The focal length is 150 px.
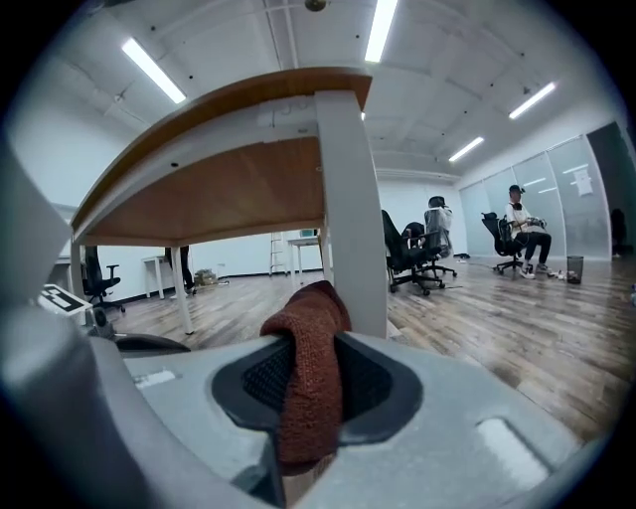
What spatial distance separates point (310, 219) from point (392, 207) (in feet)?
13.701

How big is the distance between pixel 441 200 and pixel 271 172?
245.2 cm

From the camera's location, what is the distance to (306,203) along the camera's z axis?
560 millimetres

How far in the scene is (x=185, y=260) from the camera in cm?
228.3

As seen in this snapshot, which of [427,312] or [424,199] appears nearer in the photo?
[427,312]

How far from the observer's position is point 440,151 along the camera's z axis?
11.688ft

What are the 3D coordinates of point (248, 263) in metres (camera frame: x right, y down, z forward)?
(-2.105, 0.228, 4.177)

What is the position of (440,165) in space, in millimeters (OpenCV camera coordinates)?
(3898, -2942, 3638)

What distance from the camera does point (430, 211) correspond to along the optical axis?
180.7cm

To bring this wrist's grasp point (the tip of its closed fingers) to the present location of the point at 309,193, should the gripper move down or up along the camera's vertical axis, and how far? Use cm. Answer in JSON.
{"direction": "up", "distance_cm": 25.6}

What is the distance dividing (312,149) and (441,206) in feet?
7.764

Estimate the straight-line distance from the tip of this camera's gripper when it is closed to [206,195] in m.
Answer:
0.467

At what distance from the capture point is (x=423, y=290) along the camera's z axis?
1345 millimetres

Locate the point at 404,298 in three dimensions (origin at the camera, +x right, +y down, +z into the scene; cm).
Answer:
(84.2, 42.3, 135.0)

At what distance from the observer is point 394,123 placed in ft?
9.330

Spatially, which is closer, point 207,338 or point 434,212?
point 207,338

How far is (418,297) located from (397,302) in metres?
0.245

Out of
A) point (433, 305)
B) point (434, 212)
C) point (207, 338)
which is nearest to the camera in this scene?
point (207, 338)

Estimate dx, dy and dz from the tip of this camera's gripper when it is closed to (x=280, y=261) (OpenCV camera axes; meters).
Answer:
(-1.106, 0.109, 4.027)

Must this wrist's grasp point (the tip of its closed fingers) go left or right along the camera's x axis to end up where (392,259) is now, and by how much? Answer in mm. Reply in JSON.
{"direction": "right", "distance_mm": 805}

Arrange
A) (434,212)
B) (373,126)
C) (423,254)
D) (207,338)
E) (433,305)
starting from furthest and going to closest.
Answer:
1. (373,126)
2. (434,212)
3. (423,254)
4. (433,305)
5. (207,338)

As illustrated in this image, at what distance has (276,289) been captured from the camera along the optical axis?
7.705 ft

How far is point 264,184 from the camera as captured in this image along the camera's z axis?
36.5 centimetres

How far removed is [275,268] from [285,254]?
0.516 meters

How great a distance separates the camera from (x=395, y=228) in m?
1.394

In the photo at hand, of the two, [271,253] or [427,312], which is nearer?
[427,312]

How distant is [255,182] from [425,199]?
545.3cm
